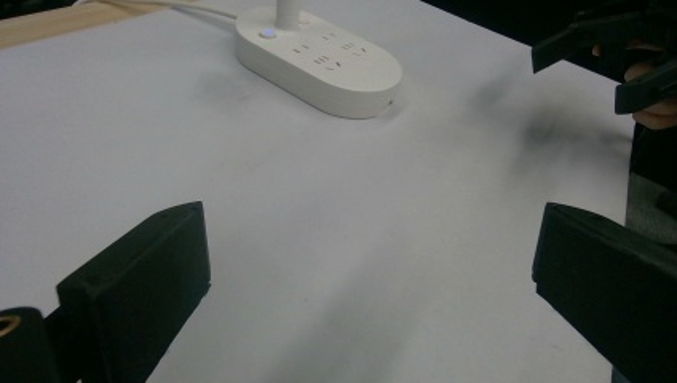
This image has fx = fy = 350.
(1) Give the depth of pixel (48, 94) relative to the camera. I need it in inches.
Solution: approx. 10.6 in
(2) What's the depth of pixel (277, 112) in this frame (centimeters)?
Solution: approx. 30.3 cm
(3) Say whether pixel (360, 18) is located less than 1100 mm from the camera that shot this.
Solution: yes
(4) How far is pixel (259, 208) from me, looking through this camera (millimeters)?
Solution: approx. 235 mm
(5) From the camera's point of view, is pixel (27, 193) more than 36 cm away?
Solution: no
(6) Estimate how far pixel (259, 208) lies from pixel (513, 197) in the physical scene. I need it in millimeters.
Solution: approx. 205 mm
